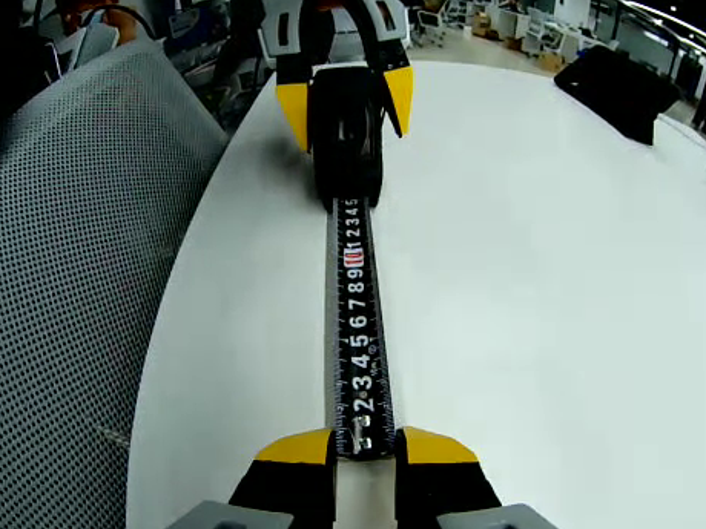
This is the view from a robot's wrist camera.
From this vantage point, how far off is the black tape measure? (in mm) ~128 millimetres
Determine the physical width of the black tape measure. (in mm) ~22 millimetres
